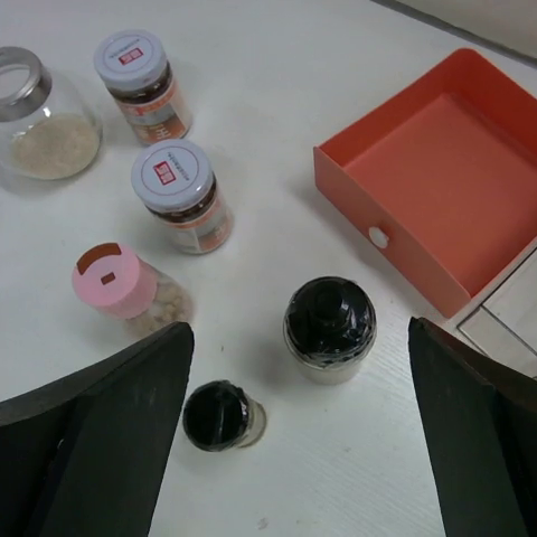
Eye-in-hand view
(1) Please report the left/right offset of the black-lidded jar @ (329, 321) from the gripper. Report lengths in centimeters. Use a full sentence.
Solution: The lateral shift required before the jaws line up with the black-lidded jar @ (329, 321) is 1.4 cm to the right.
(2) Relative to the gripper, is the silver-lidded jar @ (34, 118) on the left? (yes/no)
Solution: yes
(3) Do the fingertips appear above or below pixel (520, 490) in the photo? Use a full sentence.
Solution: The fingertips appear above pixel (520, 490) in the photo.
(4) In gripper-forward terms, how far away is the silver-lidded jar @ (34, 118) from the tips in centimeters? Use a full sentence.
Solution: Depth-wise, along the approach, the silver-lidded jar @ (34, 118) lies in front of the fingers by 25.9 cm.
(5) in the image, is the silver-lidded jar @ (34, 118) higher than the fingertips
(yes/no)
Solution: Yes.
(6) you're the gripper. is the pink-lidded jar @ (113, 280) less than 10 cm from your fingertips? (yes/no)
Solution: no
